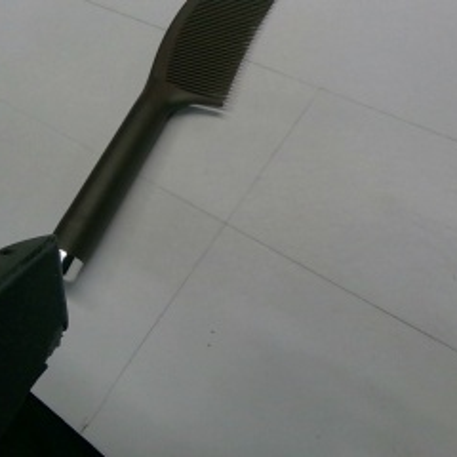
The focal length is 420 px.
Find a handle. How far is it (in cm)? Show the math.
Position in the image: (80, 229)
Edges: (94, 171), (126, 191)
Span in pixels = sqrt((126 - 94)**2 + (191 - 171)**2) = 38 px
Real span ~ 1.8 cm
Distance = focal length * real span / span in pixels = 420 * 1.8 / 38 = 19.9 cm
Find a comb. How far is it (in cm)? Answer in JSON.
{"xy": [212, 31], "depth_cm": 24.5}
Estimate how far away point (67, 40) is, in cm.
26.7
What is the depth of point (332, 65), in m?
0.23
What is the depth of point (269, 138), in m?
0.21
